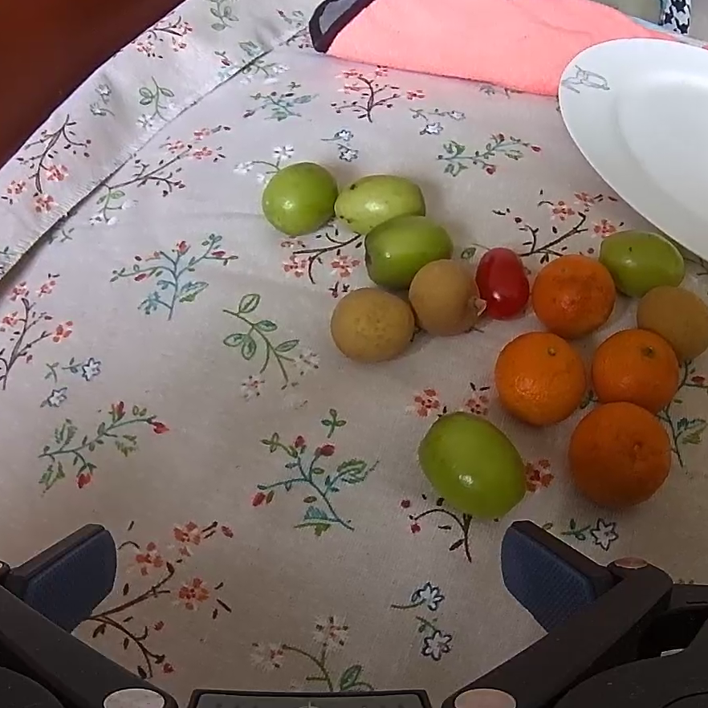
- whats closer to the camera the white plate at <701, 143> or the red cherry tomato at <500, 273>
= red cherry tomato
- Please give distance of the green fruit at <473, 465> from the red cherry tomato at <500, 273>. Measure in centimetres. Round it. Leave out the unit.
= 8
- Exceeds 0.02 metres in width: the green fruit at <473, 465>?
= yes
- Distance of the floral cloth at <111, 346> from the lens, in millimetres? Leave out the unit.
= 244
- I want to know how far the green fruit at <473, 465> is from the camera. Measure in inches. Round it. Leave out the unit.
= 7
